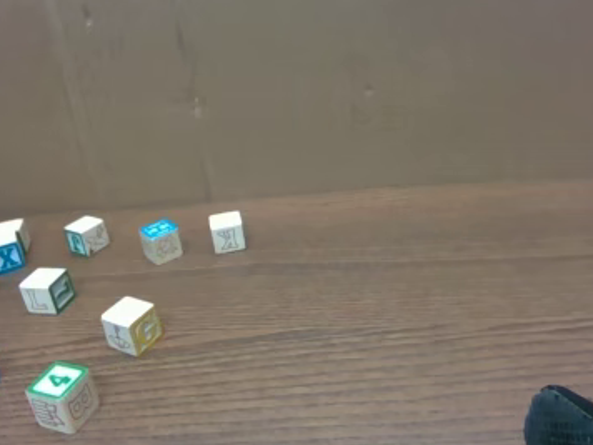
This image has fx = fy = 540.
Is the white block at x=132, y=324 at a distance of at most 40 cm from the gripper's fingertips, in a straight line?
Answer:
Yes.
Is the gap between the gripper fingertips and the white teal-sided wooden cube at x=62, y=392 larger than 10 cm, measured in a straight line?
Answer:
Yes.
